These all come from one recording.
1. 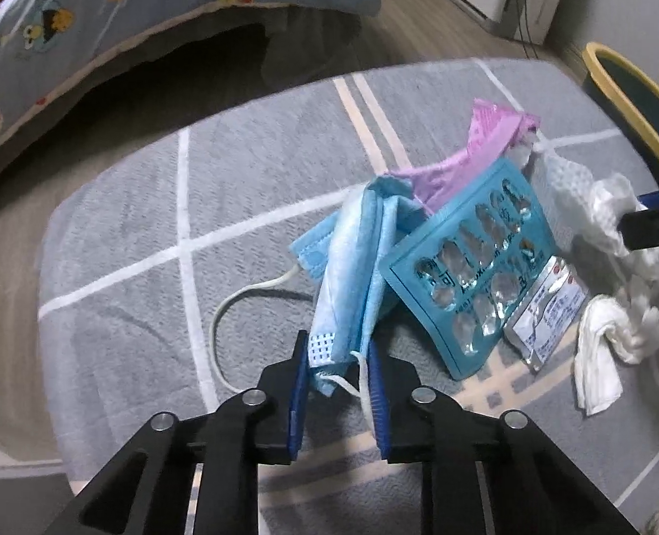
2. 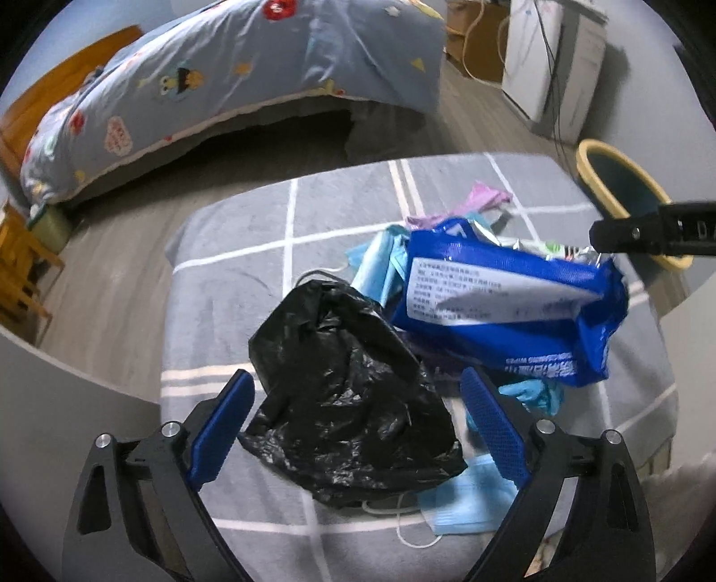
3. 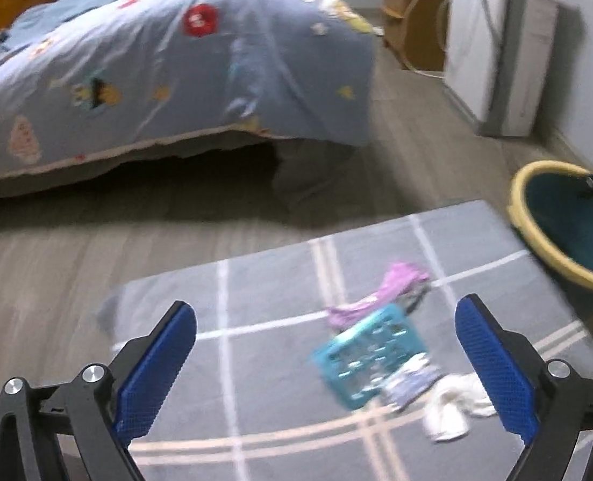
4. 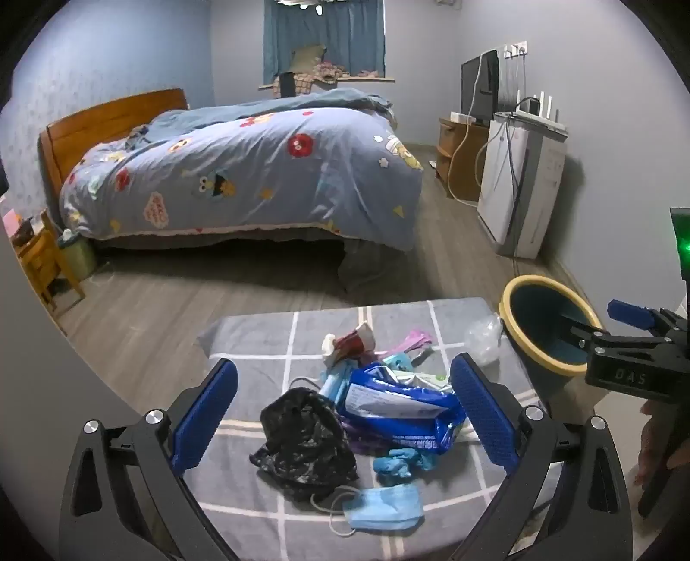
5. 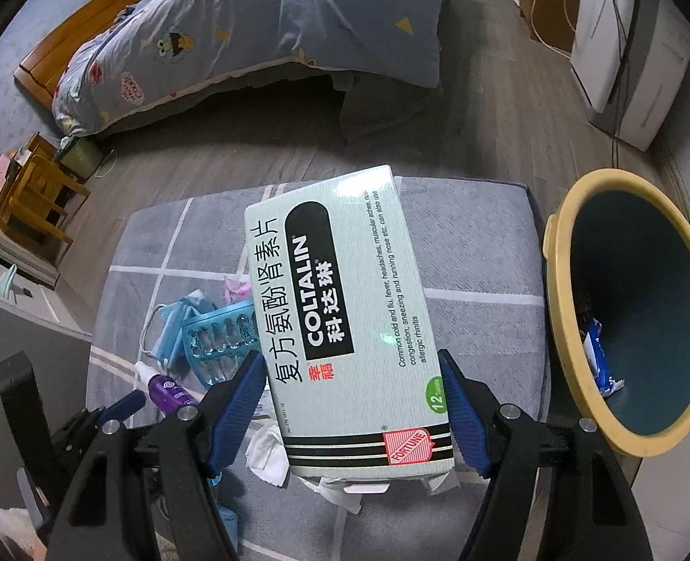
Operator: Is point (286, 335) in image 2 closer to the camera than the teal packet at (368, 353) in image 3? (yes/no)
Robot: yes
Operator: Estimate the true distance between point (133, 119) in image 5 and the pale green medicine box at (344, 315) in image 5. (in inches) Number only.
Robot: 51.7
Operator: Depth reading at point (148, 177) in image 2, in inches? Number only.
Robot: 32.1
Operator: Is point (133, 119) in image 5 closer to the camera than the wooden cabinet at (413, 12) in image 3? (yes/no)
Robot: yes
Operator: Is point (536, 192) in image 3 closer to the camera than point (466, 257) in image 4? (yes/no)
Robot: yes
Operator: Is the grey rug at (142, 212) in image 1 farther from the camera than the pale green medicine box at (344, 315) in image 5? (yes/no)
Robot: yes
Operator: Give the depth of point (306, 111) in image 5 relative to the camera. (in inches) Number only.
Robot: 26.6
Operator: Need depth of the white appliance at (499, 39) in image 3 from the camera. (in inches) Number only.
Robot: 27.2
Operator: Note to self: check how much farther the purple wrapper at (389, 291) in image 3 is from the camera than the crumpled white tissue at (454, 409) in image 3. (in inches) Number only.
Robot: 2.8
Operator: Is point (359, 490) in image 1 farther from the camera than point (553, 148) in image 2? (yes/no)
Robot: no
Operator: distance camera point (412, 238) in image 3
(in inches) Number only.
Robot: 15.4
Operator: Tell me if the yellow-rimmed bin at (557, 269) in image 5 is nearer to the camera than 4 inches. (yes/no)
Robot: no
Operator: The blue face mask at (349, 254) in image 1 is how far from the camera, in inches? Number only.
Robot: 4.4
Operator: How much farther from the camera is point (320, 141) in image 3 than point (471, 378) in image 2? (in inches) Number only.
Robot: 25.0
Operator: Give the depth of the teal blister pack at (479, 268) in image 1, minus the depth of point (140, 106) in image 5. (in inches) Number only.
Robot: -21.9
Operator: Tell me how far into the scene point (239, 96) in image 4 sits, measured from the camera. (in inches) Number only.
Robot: 101.0
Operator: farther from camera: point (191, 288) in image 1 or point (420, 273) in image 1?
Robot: point (191, 288) in image 1
